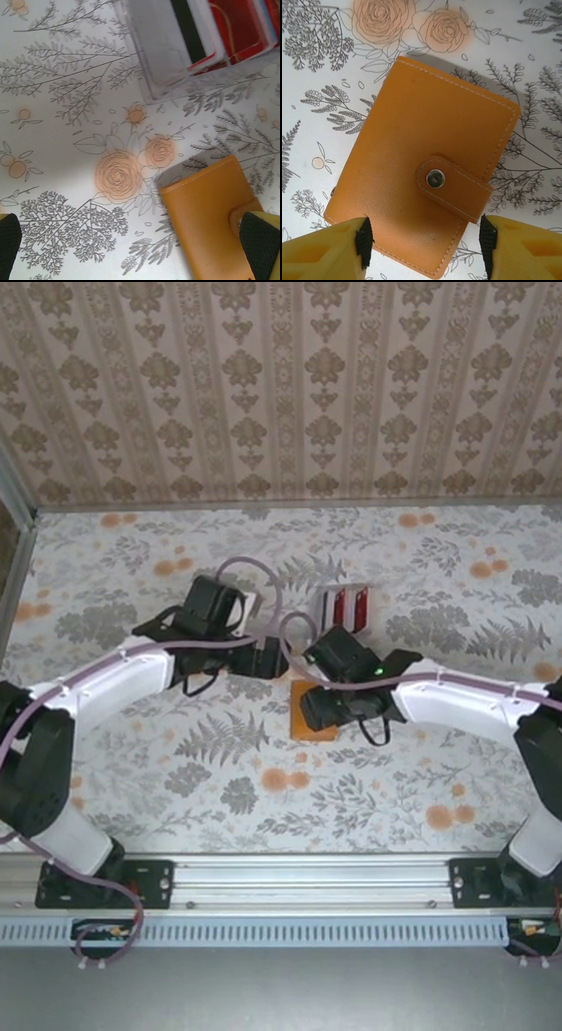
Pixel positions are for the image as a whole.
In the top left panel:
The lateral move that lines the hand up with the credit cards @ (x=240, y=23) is 8 centimetres to the right.
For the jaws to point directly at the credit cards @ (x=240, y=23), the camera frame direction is up.
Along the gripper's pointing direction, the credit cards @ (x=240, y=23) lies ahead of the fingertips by 11 centimetres.
